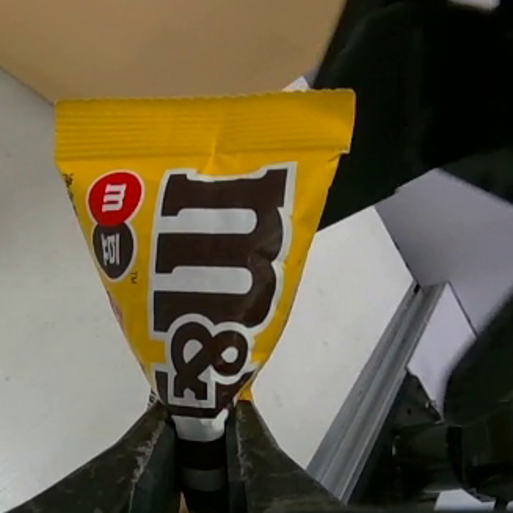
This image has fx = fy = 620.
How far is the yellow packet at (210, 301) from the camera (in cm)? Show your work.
True size: about 6.9 cm
Endpoints: (203, 98), (216, 438)
Size in the image = sqrt((216 - 203)^2 + (438 - 98)^2) = 340 px
Depth = focal length * true size / size in the image = 620 * 6.9 / 340 = 12.6 cm
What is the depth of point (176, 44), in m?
0.33
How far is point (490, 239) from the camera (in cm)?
71.0
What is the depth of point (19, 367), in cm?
32.5
